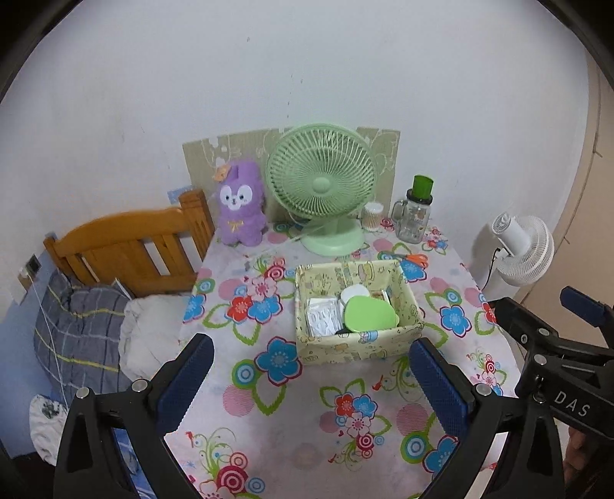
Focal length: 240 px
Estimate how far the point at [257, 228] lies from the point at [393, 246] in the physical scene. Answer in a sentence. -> The actual distance between the point at [393, 246] and the point at [257, 228] is close to 0.367 m.
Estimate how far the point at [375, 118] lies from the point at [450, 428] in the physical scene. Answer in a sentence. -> The actual distance between the point at [450, 428] and the point at [375, 118] is close to 0.649 m.
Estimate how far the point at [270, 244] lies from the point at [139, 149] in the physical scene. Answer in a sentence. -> The actual distance between the point at [139, 149] and the point at [270, 244] is close to 0.503 m.
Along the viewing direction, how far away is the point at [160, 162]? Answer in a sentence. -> The camera is separated from the point at [160, 162] by 0.533 m.
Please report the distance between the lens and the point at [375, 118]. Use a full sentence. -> The distance from the camera to the point at [375, 118] comes out to 0.510 m.
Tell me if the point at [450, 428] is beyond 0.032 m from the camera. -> yes
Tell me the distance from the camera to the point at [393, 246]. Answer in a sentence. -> Relative to the camera, the point at [393, 246] sits at a depth of 0.612 m.
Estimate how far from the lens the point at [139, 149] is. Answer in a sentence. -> The range from the camera to the point at [139, 149] is 0.486 m.
